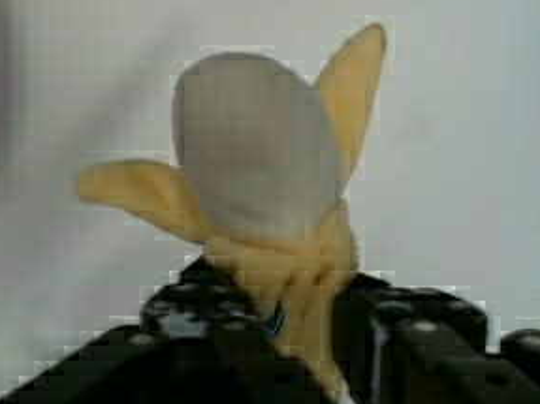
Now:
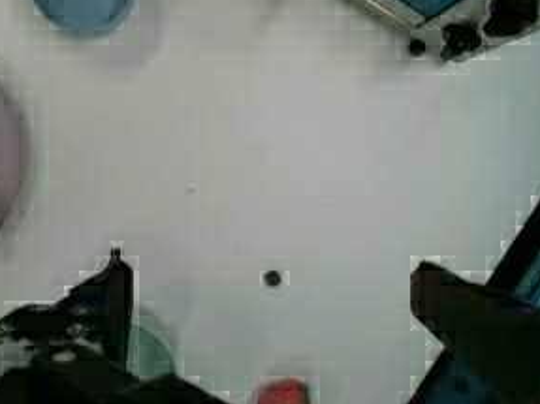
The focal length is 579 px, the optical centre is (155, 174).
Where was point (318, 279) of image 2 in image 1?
out of view
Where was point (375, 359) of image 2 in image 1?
out of view
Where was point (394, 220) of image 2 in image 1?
hidden
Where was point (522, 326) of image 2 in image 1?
on the gripper
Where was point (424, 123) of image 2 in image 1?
out of view
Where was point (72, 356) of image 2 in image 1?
on the gripper
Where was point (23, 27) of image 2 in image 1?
out of view
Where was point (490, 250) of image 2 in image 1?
out of view
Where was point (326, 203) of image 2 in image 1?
hidden
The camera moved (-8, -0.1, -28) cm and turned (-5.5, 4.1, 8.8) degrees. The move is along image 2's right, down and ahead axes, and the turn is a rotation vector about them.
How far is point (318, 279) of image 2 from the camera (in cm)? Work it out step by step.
In image 1: out of view, so can't triangulate
Estimated depth ≈ 59.7 cm
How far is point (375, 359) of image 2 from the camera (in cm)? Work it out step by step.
In image 1: out of view, so can't triangulate
Estimated depth ≈ 59.7 cm
